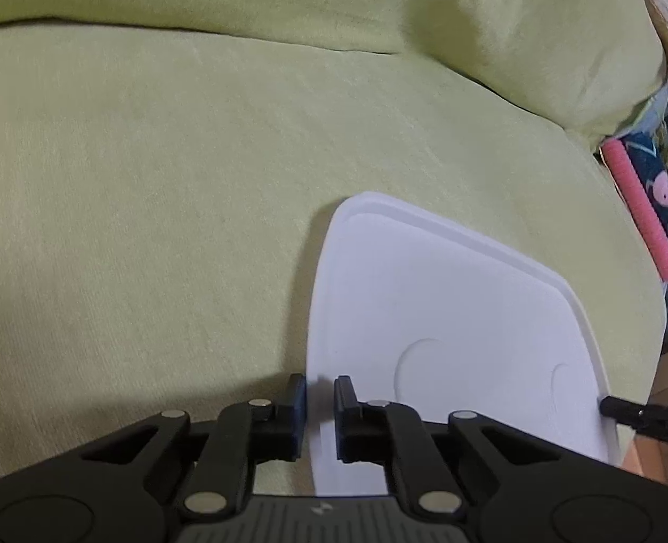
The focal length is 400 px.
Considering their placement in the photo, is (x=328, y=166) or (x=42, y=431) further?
(x=328, y=166)

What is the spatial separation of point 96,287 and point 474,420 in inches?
5.46

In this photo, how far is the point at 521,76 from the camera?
58.3 centimetres

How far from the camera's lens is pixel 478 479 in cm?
7.1

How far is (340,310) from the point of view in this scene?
175 mm

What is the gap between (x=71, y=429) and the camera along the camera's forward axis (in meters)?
0.104

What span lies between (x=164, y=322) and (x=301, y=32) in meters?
0.300

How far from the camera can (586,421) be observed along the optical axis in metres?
0.238

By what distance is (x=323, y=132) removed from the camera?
0.262m

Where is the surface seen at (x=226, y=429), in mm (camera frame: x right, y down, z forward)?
(-25, 36, 84)

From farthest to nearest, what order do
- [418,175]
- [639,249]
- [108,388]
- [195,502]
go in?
[639,249] → [418,175] → [108,388] → [195,502]

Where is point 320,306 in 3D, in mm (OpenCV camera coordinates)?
(-6, 15, 174)

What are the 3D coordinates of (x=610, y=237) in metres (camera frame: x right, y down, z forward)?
(0.523, -0.071, 0.620)

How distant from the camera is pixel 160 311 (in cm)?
14.4

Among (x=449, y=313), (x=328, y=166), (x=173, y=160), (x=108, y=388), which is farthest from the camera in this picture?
(x=328, y=166)

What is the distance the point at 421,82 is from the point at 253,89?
0.267m

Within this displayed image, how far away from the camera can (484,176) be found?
382mm

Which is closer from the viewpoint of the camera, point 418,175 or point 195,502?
point 195,502

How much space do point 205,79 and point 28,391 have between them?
8.38 inches

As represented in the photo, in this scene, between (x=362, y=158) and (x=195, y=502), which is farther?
(x=362, y=158)

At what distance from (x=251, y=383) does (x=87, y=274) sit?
79 millimetres

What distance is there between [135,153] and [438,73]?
46.4cm

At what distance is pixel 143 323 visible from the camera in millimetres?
139
